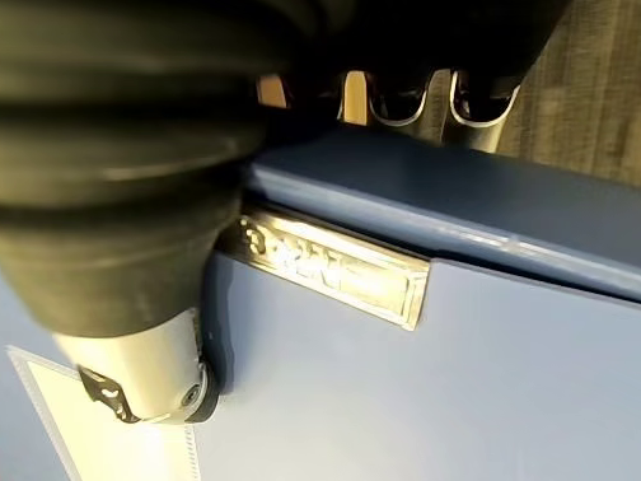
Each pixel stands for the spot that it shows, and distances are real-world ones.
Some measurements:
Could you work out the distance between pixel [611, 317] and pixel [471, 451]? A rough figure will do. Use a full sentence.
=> The Euclidean distance from pixel [611, 317] to pixel [471, 451] measures 2 in.
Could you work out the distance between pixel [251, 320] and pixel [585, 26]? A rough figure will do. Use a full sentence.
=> The Euclidean distance from pixel [251, 320] to pixel [585, 26] measures 28 in.
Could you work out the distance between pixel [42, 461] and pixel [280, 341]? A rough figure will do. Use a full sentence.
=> The Euclidean distance from pixel [42, 461] to pixel [280, 341] measures 7 in.
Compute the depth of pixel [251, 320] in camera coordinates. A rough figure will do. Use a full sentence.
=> Judging by eye, pixel [251, 320] is 4 in from the camera.
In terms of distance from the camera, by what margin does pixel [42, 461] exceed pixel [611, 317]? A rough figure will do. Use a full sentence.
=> The range offset of pixel [42, 461] beyond pixel [611, 317] is 4 in.
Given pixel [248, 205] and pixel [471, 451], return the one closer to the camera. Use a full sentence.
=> Between pixel [248, 205] and pixel [471, 451], the one closer to the camera is pixel [248, 205].
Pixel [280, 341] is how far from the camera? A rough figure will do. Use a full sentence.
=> The z-distance from the camera to pixel [280, 341] is 4 in.
